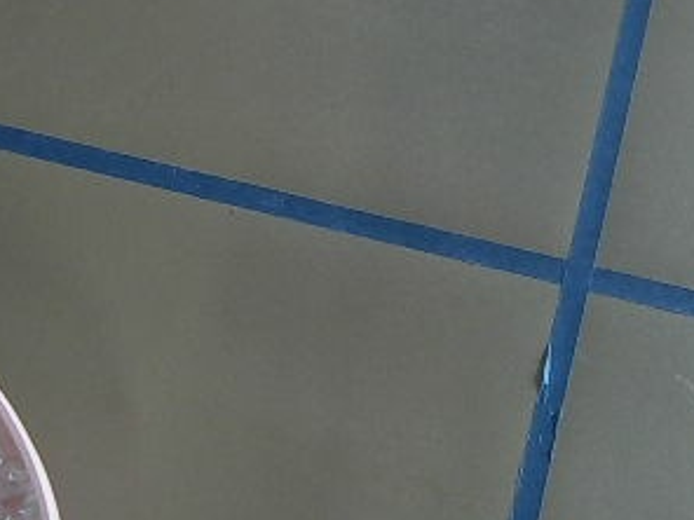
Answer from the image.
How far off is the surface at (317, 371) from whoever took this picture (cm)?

41.0cm

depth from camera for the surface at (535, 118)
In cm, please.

43.3cm

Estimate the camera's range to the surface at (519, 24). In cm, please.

44.2cm

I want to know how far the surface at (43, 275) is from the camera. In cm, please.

41.8cm

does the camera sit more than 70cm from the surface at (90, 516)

no

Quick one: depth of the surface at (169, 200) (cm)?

42.5cm

